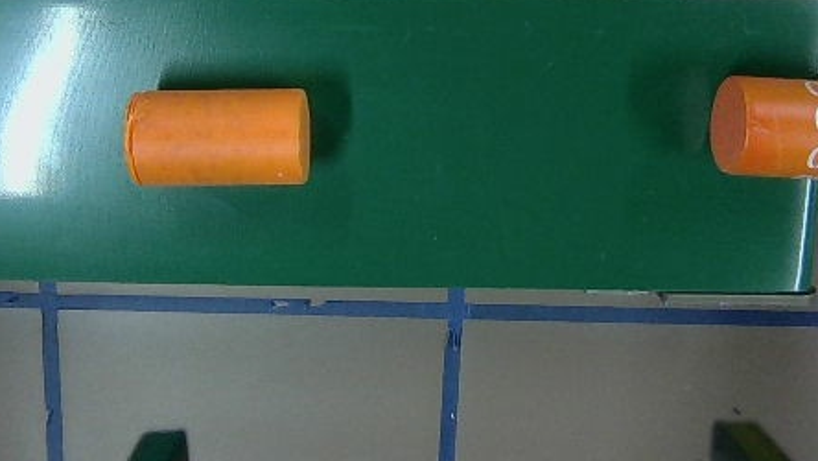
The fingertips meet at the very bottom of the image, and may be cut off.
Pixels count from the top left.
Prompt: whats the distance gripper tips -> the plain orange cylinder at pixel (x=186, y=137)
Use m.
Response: 0.255 meters

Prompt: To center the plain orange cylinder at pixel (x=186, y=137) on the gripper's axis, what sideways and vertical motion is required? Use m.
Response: left by 0.101 meters and up by 0.032 meters

